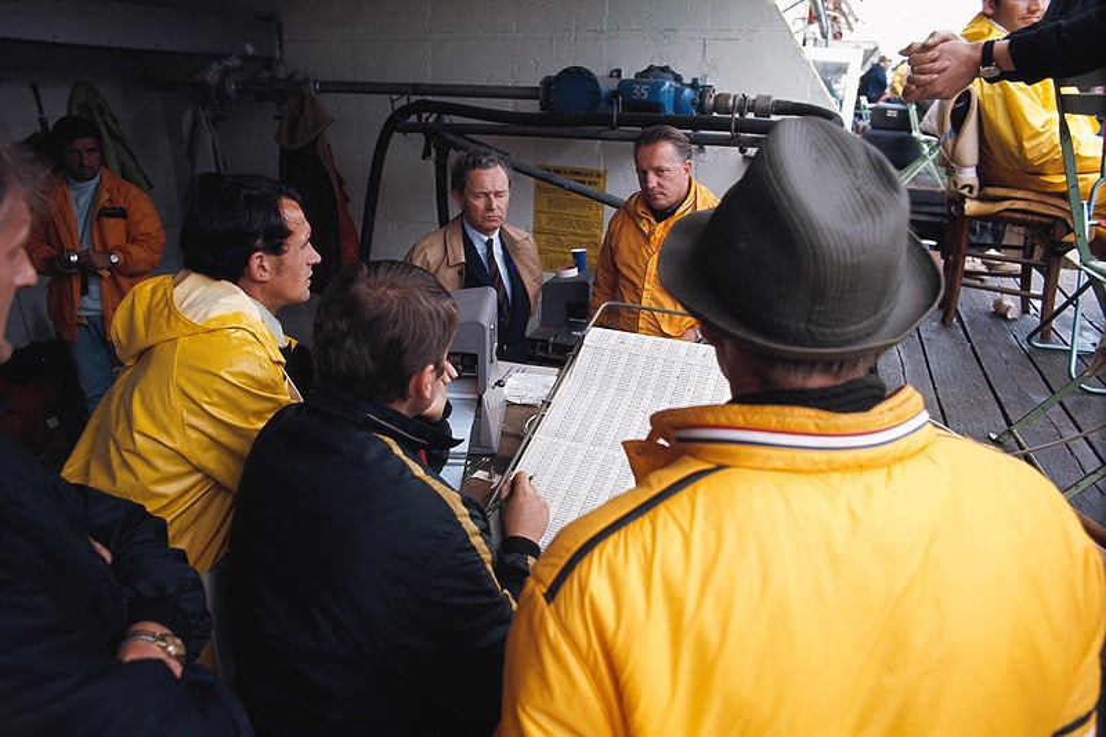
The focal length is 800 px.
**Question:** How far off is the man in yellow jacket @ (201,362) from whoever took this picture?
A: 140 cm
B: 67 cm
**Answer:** A

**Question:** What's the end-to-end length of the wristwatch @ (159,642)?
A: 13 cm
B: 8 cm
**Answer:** B

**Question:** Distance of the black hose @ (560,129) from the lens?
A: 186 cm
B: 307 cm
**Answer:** B

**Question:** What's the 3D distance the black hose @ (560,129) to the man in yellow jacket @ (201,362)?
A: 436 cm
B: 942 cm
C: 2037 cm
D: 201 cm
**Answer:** D

